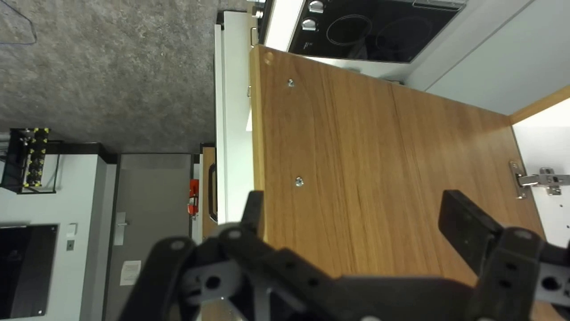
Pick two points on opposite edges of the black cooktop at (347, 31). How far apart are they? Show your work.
Actual size ≈ 49.6 cm
Endpoints: (295, 31), (439, 31)
Apparent size = 439 - 295 = 144 px
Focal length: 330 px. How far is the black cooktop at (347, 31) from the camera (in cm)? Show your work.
Distance = focal length × actual size / apparent size = 330 × 49.6 / 144 = 113.7 cm
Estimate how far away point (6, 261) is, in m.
3.59
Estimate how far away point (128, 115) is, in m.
3.57
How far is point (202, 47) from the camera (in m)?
2.55
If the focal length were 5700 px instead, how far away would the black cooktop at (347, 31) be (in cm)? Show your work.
Distance = focal length × actual size / apparent size = 5700 × 49.6 / 144 = 1963.3 cm
